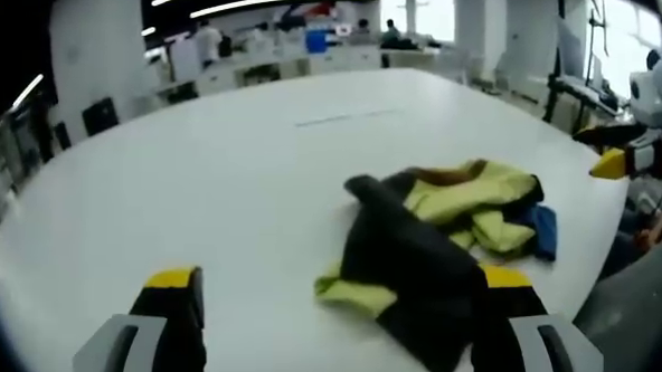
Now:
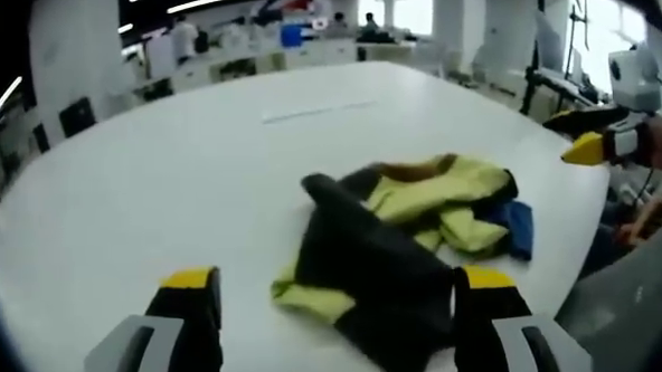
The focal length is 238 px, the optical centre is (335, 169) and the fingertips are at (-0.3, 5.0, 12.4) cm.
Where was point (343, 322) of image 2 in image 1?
[386, 316]
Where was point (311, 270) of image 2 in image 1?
[355, 267]
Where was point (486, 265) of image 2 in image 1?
[513, 265]
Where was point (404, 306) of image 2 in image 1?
[443, 300]
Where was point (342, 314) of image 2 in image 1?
[385, 309]
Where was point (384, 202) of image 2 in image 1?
[420, 205]
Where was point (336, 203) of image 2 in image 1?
[382, 202]
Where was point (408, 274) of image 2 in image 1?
[446, 272]
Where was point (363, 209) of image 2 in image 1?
[405, 209]
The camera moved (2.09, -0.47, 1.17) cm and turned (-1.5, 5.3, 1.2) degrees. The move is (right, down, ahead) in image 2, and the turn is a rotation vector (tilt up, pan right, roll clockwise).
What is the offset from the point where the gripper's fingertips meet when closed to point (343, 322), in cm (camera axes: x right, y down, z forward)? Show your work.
Same point in image 1: (386, 316)
Lens distortion: too large to triangulate
Estimated depth ≈ 14.9 cm
Right of the camera ≈ 0.6 cm
Down from the camera ≈ 11.3 cm
From the fingertips = (right, down, depth) − fingertips = (0.6, 11.3, 14.9) − (-0.3, 5.0, 12.4) = (0.9, 6.3, 2.5) cm
Is that point where the fingertips would close? no
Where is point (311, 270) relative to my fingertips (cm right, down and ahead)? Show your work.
Same point in image 1: (355, 267)
Lens distortion: too large to triangulate
Estimated depth ≈ 17.4 cm
Right of the camera ≈ -1.9 cm
Down from the camera ≈ 8.0 cm
From the fingertips = (right, down, depth) − fingertips = (-1.9, 8.0, 17.4) − (-0.3, 5.0, 12.4) = (-1.6, 3.0, 5.0) cm
Is that point where the fingertips would close? no
